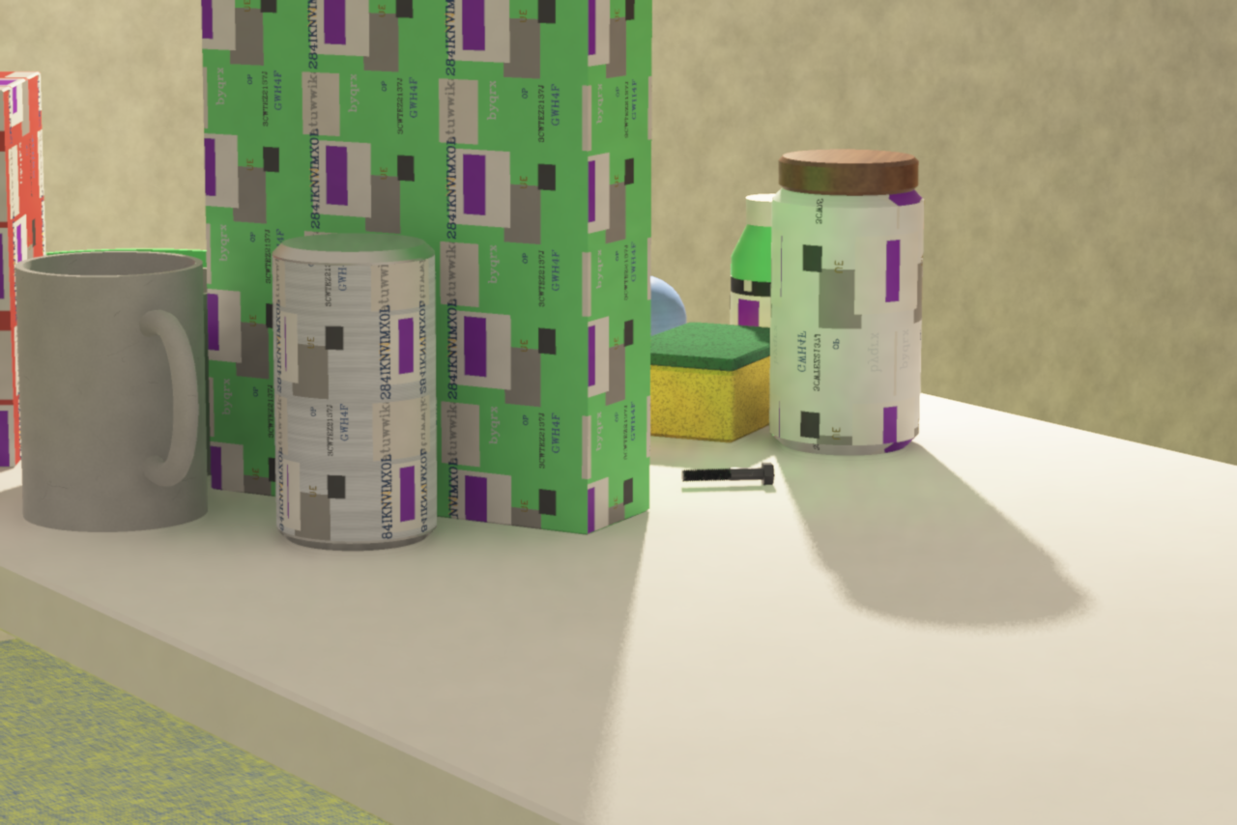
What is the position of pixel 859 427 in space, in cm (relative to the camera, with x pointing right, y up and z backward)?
(11.1, -0.7, -150.0)

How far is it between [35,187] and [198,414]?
21.9cm

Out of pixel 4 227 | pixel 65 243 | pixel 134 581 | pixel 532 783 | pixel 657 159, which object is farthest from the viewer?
pixel 657 159

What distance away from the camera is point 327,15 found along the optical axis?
1.361m

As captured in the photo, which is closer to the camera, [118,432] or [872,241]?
[118,432]

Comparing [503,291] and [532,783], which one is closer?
[532,783]

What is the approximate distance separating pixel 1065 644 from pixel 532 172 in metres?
0.311

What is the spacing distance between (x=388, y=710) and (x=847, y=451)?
1.539ft

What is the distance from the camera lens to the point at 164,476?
52.28 inches

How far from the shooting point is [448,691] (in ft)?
3.626

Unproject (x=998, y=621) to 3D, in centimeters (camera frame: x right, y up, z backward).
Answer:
(14.1, -7.7, -120.2)

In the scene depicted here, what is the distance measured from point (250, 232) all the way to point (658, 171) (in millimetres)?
3750

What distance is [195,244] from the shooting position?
15.470ft

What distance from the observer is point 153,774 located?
4010mm

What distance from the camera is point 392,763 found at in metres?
1.048

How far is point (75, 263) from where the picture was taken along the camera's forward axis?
139.4cm

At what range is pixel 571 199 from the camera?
4.329 ft
